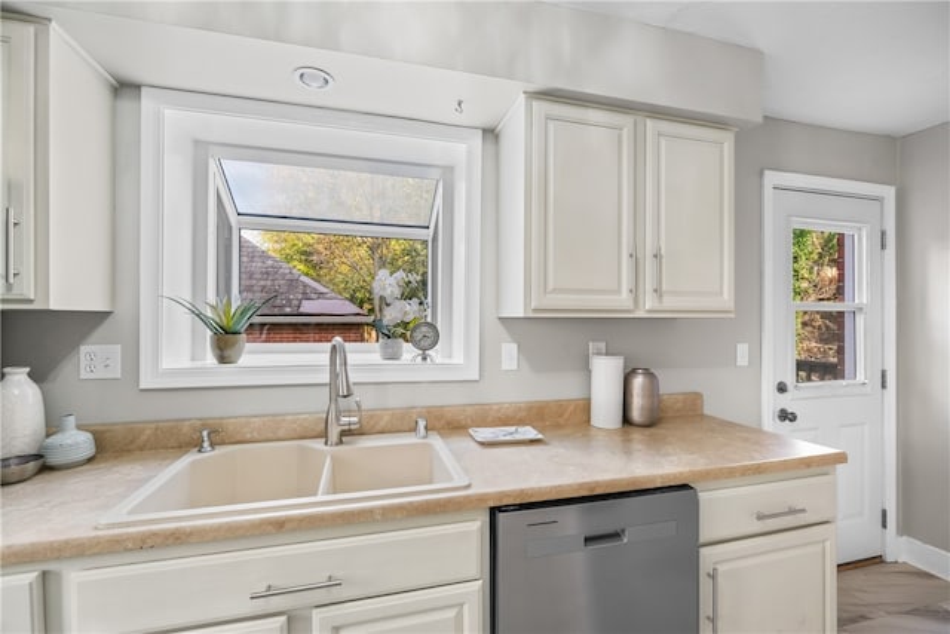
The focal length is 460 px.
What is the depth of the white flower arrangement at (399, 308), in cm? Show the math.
Edges: (399, 269), (399, 338)
Physical size ≈ 28.8 cm
Size in pixels = 338 - 269 = 69 px
Depth = focal length · physical size / size in pixels = 460 · 28.8 / 69 = 192.0 cm
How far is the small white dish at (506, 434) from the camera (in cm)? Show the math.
Edges: (470, 436), (541, 433)
Physical size ≈ 25.0 cm
Size in pixels = √((541 - 470)² + (436 - 433)²) = 71 px
Depth = focal length · physical size / size in pixels = 460 · 25.0 / 71 = 162.0 cm
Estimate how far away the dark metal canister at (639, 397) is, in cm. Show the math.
Edges: (642, 367), (642, 427)
Physical size ≈ 23.3 cm
Size in pixels = 427 - 367 = 60 px
Depth = focal length · physical size / size in pixels = 460 · 23.3 / 60 = 178.6 cm
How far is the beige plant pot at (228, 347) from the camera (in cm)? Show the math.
Edges: (210, 343), (246, 343)
Physical size ≈ 12.7 cm
Size in pixels = 246 - 210 = 36 px
Depth = focal length · physical size / size in pixels = 460 · 12.7 / 36 = 162.3 cm
